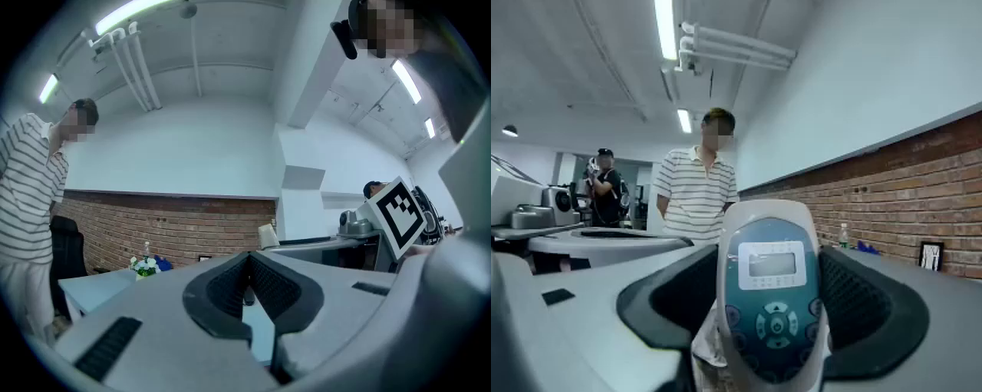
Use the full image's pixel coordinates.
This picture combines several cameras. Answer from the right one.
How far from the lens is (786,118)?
185.0cm

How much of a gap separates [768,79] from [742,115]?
4.435 ft

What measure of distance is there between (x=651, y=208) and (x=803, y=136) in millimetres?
4494

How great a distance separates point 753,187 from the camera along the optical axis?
324.3 cm

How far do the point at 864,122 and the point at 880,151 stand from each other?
7.94 inches

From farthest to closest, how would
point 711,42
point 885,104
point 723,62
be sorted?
point 723,62 → point 711,42 → point 885,104

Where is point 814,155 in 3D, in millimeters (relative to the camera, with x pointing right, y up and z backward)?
(623, 307, -1312)

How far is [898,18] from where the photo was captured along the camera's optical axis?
39.2cm

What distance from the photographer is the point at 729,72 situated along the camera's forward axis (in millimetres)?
2464

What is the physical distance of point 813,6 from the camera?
3.609 ft

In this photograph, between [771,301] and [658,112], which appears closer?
[771,301]

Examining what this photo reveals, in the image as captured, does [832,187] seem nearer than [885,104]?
No

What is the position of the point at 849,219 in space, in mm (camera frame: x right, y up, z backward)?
(767, -188, -1101)

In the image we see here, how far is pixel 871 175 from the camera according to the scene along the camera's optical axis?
0.894m

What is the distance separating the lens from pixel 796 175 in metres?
1.879

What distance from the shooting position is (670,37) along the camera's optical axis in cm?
150.4

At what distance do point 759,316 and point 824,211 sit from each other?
4.888 ft
